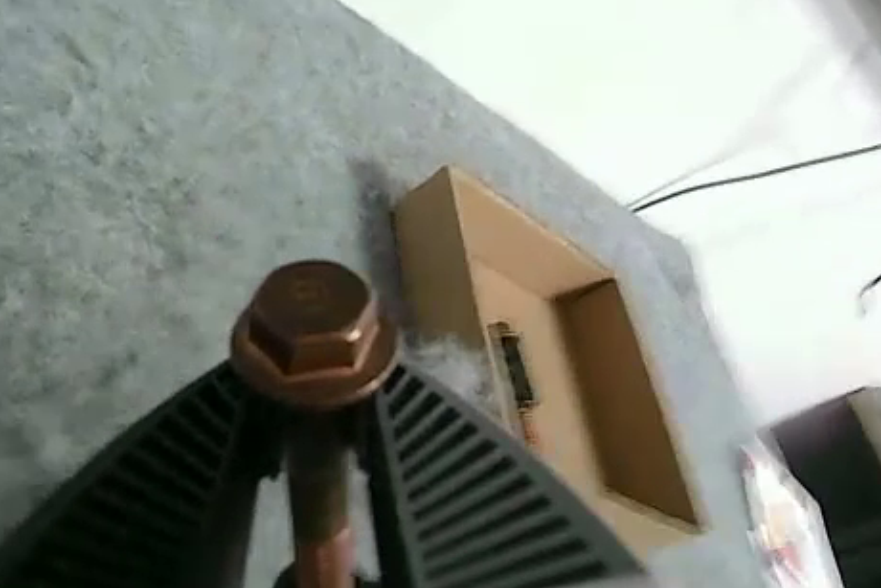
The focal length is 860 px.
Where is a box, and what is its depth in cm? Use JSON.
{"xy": [590, 378], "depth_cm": 48.4}
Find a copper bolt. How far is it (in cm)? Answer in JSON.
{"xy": [313, 343], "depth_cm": 10.9}
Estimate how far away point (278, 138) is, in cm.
39.9
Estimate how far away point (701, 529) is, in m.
0.409
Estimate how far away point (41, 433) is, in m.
0.229
